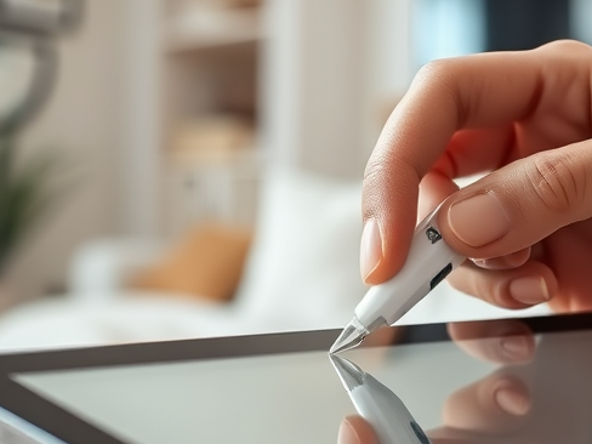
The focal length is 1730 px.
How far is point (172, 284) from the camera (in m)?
3.60
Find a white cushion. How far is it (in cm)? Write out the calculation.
Pixel: (302, 255)
Edges: (285, 330), (320, 176)
Apparent size = √((320 − 285)² + (330 − 176)²) = 158 px
Actual size ≈ 28.4 cm
Distance from the camera = focal length × actual size / apparent size = 1730 × 28.4 / 158 = 311.0 cm
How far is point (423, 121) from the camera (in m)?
1.29
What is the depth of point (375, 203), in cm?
125.5
